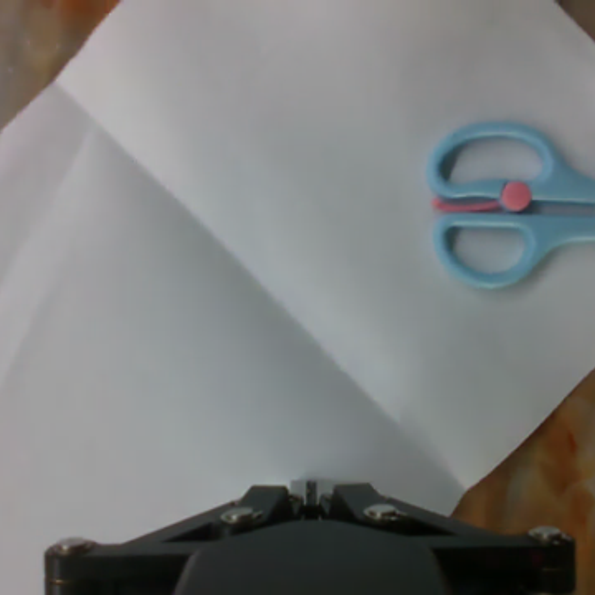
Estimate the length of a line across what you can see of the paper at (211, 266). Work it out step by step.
Physical size ≈ 20.9 cm
Endpoints: (45, 93), (447, 511)
Size in pixels = sqrt((447 - 45)^2 + (511 - 93)^2) = 580 px
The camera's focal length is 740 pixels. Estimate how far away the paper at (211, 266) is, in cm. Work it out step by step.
Distance from the camera = focal length * physical size / size in pixels = 740 * 20.9 / 580 = 26.7 cm
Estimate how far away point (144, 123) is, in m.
0.266
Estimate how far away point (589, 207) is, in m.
0.264
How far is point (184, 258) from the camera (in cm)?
26.9
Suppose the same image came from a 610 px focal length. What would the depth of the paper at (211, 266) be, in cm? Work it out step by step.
Distance from the camera = focal length * physical size / size in pixels = 610 * 20.9 / 580 = 22.0 cm
